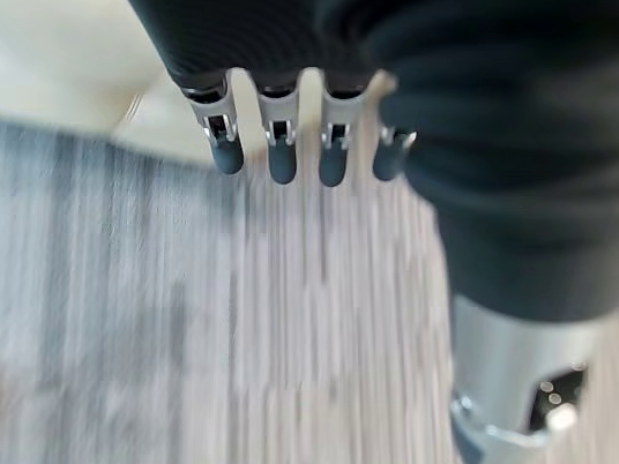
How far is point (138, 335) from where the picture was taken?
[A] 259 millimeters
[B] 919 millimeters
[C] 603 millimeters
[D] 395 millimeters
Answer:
C
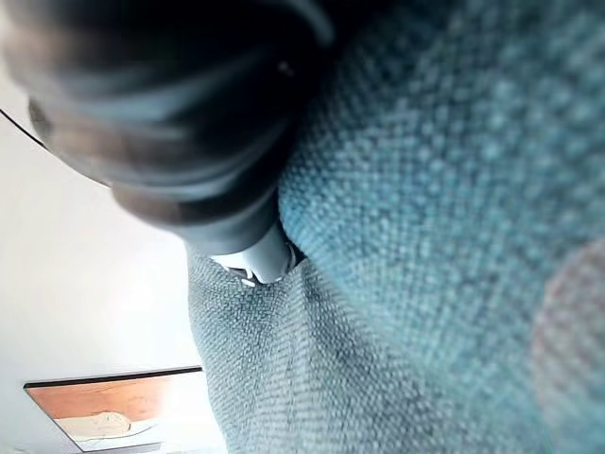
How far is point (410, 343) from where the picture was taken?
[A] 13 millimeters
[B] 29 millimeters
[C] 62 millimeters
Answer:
C
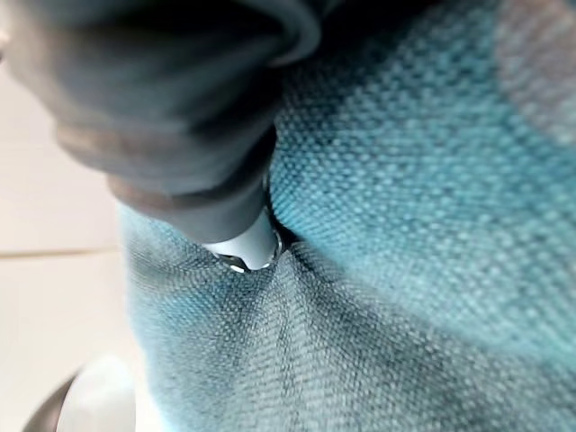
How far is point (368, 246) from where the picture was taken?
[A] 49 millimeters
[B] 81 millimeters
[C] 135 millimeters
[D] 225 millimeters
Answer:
B
